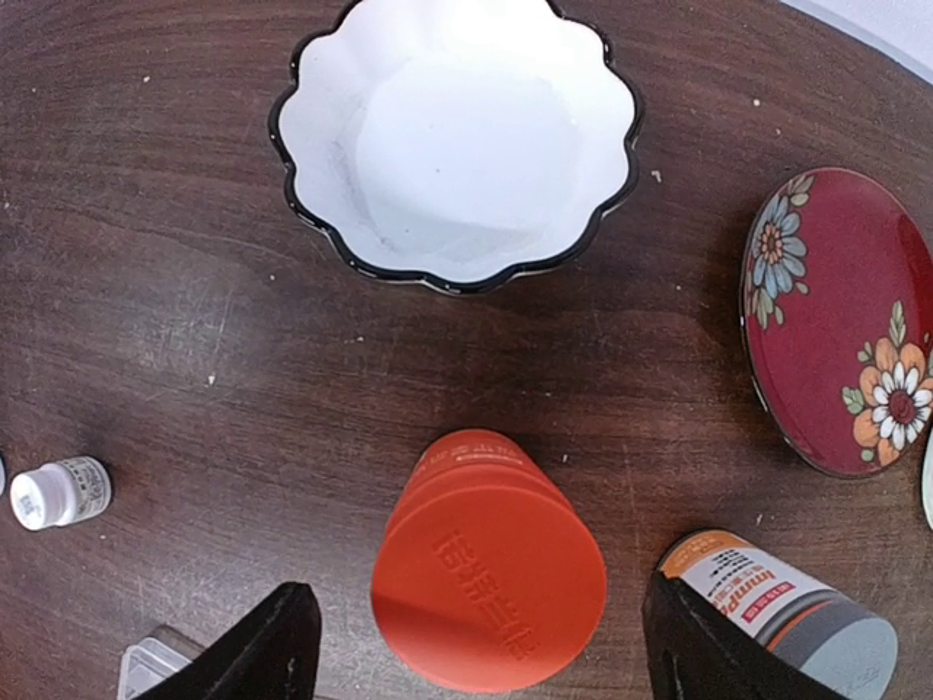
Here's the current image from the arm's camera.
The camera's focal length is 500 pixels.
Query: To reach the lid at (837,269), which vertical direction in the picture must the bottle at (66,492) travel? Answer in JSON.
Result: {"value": "up"}
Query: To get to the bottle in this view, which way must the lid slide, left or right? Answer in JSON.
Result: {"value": "left"}
